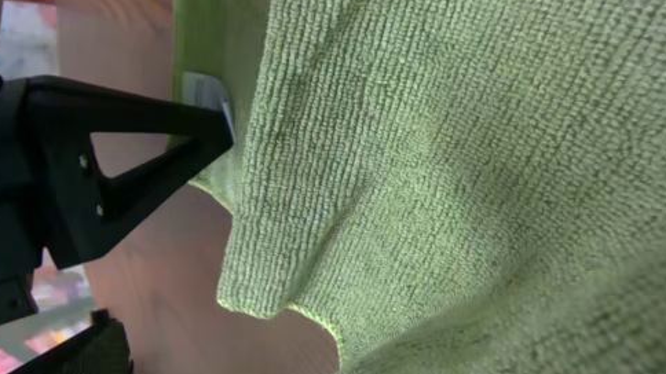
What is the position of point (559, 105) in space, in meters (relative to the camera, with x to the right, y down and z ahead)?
(0.044, -0.016, 0.088)

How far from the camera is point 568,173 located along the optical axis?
3.56 inches

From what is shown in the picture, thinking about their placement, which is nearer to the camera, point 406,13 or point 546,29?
point 546,29

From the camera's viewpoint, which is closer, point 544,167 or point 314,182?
point 544,167

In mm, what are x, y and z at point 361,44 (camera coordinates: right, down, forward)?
(7, -37, 115)

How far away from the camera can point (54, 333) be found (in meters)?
1.225

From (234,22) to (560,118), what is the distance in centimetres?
14.2

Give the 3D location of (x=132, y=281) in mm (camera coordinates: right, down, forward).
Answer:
(-192, 90, 419)

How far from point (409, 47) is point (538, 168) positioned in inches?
1.64

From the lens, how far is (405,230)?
123 millimetres

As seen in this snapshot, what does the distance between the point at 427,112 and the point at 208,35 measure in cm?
12.6

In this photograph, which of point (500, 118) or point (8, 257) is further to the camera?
point (8, 257)

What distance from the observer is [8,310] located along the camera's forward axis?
141mm

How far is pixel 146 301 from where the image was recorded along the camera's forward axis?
37.9 cm

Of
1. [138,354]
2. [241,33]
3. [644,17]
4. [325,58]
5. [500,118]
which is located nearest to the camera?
[644,17]

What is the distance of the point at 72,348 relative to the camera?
7.5 cm

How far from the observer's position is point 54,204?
15.4 centimetres

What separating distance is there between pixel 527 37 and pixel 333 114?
0.173 ft

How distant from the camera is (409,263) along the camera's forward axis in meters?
0.124

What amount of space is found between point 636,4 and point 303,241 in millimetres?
101

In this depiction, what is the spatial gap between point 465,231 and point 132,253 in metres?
0.372

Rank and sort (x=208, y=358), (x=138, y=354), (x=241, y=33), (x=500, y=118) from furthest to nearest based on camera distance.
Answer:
1. (x=138, y=354)
2. (x=208, y=358)
3. (x=241, y=33)
4. (x=500, y=118)

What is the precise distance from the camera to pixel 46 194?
151 millimetres
